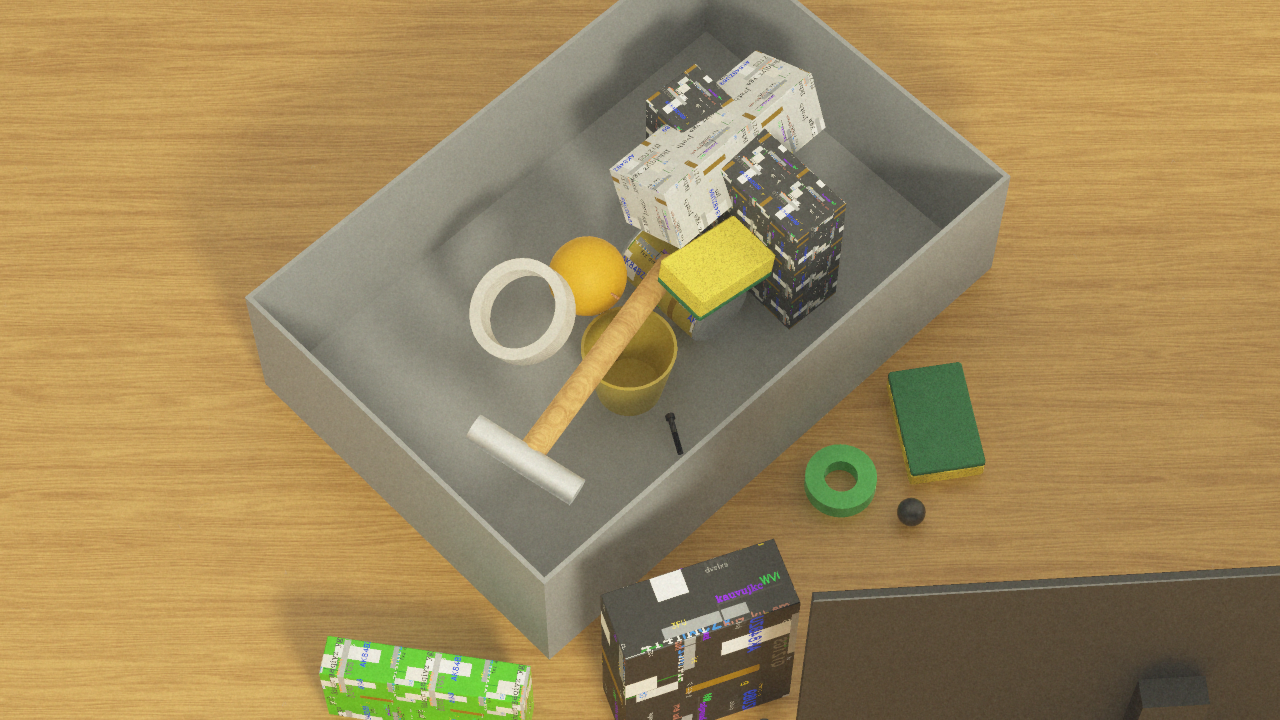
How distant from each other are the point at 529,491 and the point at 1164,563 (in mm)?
600

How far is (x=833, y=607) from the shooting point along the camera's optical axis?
2.229m

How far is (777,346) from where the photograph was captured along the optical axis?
2.857 metres

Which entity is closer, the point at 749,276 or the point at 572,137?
the point at 749,276

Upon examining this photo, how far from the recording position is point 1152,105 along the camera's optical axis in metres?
2.994

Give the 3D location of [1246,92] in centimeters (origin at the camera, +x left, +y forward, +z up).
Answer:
(-62.0, 300.1, 27.3)

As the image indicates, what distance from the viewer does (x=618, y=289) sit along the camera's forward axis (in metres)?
2.770

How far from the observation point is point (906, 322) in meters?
2.818

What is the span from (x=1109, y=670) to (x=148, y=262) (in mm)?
1072

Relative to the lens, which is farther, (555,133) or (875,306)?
(555,133)

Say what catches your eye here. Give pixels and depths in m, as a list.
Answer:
- bolt [674, 432]: 2.805 m
- hammer [568, 400]: 2.655 m

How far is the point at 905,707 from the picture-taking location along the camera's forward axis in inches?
95.32

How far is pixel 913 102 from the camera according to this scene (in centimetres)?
279.4

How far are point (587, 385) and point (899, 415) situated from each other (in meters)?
0.320

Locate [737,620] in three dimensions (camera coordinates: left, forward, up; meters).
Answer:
(-0.083, 2.493, -0.221)

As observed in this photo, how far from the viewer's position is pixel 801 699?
94.13 inches

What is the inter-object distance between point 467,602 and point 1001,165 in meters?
0.710
